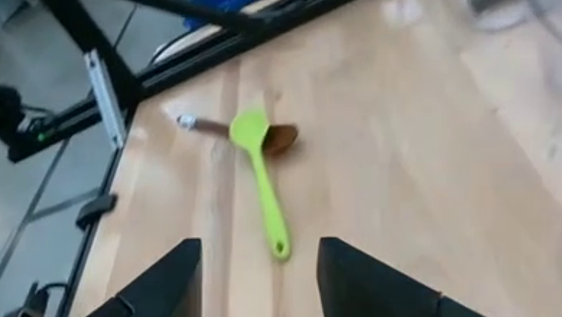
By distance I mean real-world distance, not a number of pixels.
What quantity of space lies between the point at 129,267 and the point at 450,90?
0.342 metres

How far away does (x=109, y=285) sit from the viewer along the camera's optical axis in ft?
1.440

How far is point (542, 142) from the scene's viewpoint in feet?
1.166

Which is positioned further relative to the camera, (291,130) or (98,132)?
(98,132)

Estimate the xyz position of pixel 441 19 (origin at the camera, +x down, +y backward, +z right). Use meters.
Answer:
(-0.145, -0.521, 0.165)

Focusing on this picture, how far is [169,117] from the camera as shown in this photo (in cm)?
64.2

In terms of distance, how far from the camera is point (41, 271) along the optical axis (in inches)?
78.67

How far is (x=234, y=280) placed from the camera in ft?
1.242

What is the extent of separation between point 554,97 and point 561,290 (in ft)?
0.537

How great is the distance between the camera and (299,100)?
527mm

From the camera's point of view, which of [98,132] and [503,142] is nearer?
[503,142]

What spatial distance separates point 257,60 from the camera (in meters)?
0.645

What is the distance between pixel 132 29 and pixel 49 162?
4.756 ft

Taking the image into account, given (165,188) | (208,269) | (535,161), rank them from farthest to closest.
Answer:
(165,188)
(208,269)
(535,161)

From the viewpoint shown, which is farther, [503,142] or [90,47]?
[90,47]

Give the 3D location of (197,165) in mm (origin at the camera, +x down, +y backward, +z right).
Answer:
(8, -524, -97)

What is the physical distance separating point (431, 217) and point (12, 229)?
2.649 metres

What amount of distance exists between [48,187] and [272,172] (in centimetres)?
253.9

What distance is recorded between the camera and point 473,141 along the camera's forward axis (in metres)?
0.382

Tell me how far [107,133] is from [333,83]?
34.4 cm

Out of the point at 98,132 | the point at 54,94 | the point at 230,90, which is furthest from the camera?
the point at 54,94

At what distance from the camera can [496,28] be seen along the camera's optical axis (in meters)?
0.469

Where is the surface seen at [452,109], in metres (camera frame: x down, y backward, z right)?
(-0.041, -0.417, 0.142)
